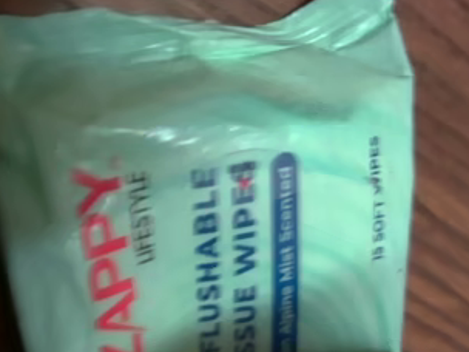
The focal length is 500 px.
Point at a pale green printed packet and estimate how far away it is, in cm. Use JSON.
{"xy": [196, 142], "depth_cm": 7.0}
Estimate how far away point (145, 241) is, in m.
0.07
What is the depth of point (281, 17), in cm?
9.8
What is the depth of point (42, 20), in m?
0.07
